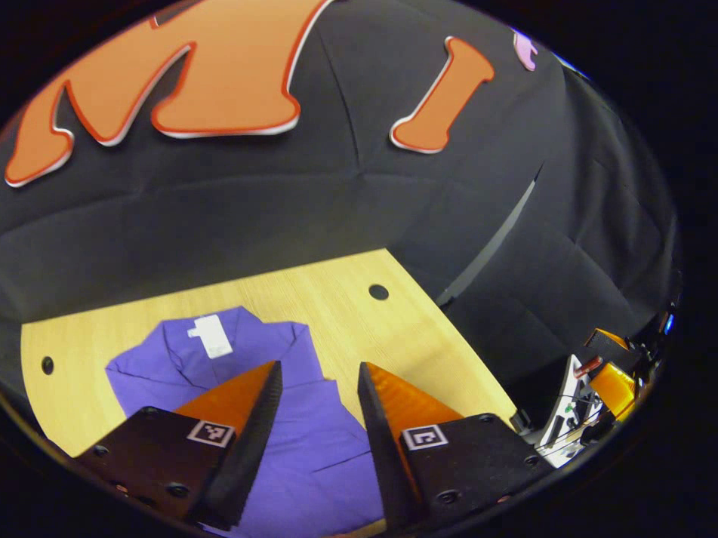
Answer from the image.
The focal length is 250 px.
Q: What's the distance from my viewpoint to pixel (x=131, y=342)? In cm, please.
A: approximately 32 centimeters
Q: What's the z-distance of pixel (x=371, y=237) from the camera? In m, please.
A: approximately 0.60 meters
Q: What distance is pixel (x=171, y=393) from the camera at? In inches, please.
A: approximately 11 inches
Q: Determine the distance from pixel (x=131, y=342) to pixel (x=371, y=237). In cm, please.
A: approximately 64 centimeters
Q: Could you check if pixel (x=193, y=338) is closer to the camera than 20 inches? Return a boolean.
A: true
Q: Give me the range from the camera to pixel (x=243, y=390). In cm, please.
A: approximately 10 centimeters
